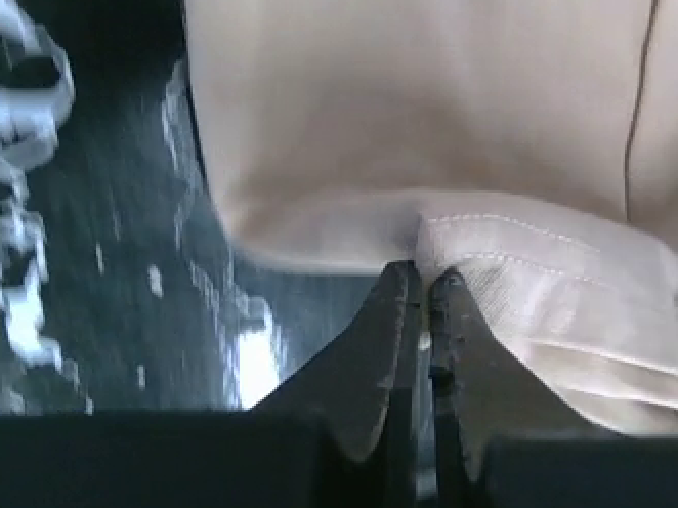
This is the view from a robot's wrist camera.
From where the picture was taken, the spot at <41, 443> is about 4 centimeters away.
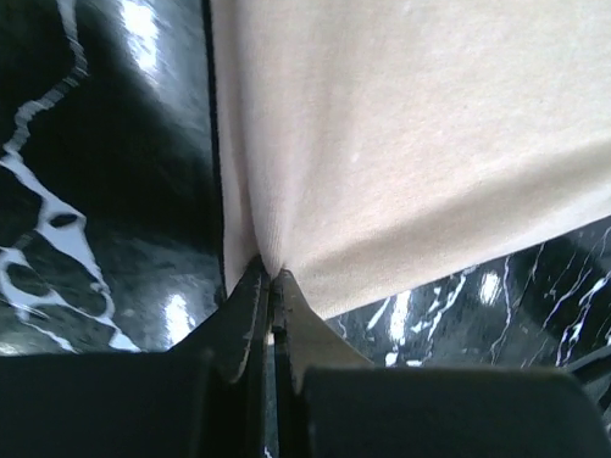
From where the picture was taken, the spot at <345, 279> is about 17 centimeters away.
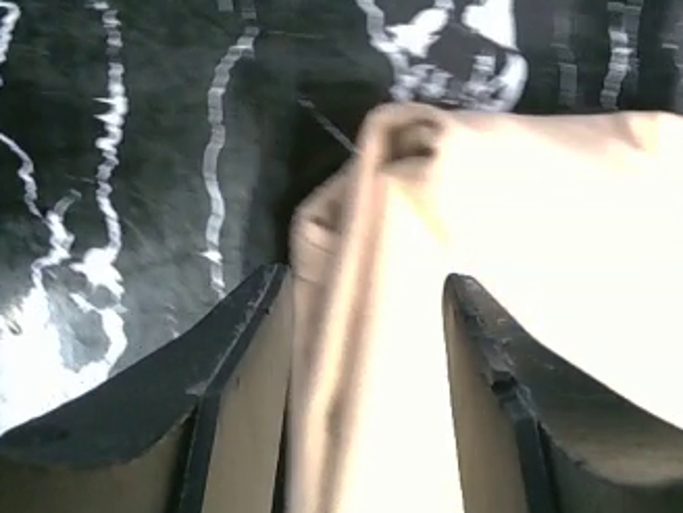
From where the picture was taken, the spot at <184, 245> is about 21 centimeters away.
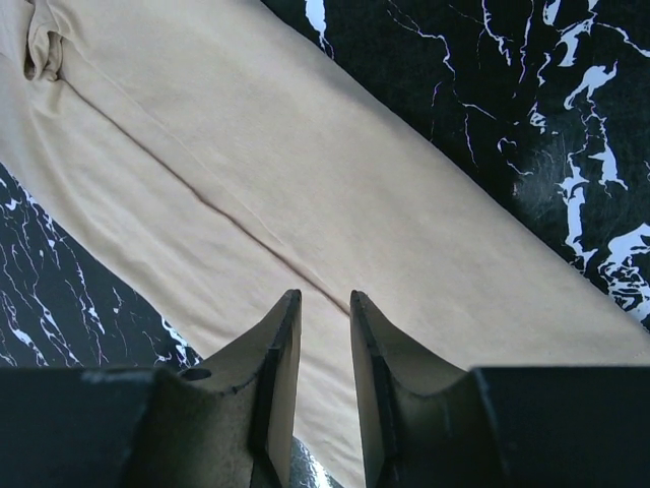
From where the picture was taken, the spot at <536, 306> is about 21 centimeters away.
